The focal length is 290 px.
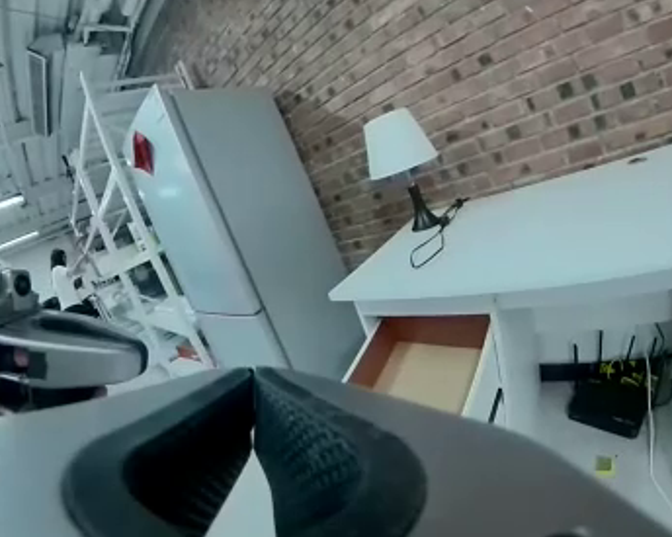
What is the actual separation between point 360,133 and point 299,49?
457mm

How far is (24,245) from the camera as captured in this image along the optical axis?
2.80 metres

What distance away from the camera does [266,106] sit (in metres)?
1.12

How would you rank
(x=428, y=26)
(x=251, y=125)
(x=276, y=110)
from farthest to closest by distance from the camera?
(x=276, y=110)
(x=251, y=125)
(x=428, y=26)

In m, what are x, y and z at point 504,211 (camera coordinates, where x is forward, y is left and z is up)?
(0.775, -0.460, 0.140)

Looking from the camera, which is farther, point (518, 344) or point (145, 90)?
point (145, 90)

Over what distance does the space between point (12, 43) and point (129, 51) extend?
3.134 feet

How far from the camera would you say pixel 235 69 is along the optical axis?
1255 mm

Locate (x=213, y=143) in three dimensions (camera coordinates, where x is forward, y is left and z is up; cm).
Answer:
(89.9, 41.0, 43.2)

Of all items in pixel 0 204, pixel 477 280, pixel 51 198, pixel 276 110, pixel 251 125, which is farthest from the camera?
pixel 51 198

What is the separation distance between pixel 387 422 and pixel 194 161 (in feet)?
3.17

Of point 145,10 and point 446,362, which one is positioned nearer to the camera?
point 446,362

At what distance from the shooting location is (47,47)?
41.08 inches

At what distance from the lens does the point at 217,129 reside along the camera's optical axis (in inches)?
36.10

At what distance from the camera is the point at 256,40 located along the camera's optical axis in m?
1.11

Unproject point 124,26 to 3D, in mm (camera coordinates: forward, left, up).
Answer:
(1213, 1308, 1591)

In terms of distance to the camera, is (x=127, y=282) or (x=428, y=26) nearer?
(x=428, y=26)

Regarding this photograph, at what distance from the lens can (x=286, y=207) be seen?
1.14 metres

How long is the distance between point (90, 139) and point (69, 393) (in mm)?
1962

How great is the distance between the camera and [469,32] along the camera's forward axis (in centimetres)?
74.7

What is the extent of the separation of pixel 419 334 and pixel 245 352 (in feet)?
2.23

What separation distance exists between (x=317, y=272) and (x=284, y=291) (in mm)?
203

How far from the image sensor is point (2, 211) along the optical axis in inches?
95.09
